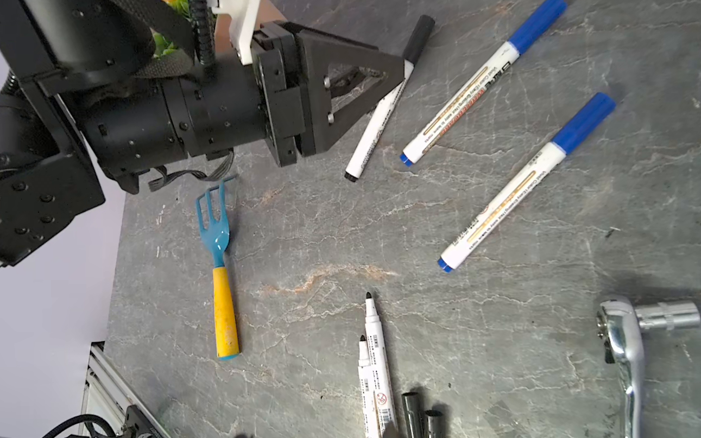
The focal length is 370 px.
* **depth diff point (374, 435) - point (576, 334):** 54 millimetres.
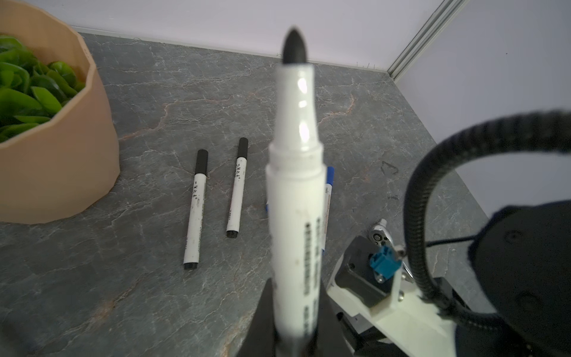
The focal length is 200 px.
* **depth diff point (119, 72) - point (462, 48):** -232 millimetres.
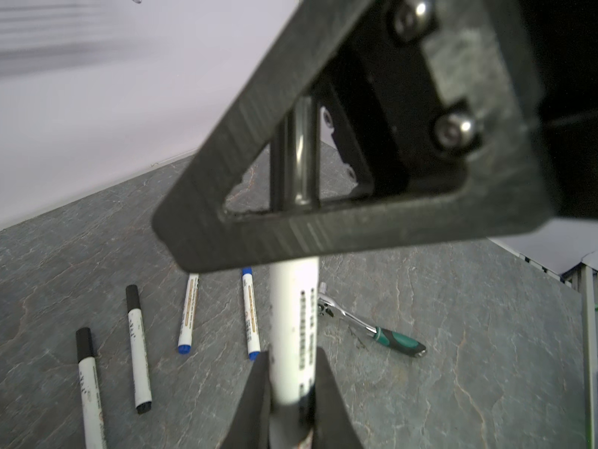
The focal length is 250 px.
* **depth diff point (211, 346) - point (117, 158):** -144 millimetres.
